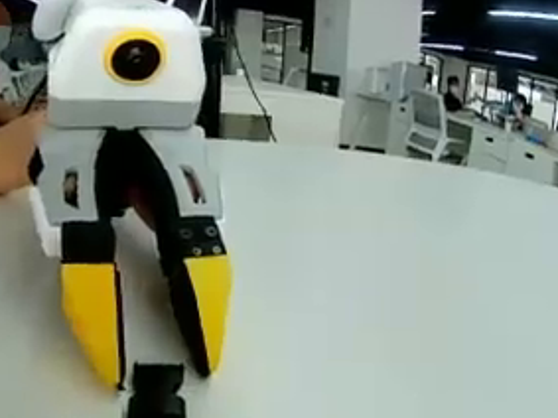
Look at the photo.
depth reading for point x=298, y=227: 33.4 cm
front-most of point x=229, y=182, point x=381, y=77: point x=229, y=182
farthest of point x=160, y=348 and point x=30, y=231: point x=30, y=231
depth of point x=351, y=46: 476.7 cm
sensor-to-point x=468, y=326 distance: 22.9 cm
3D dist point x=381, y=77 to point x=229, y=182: 459.0 cm
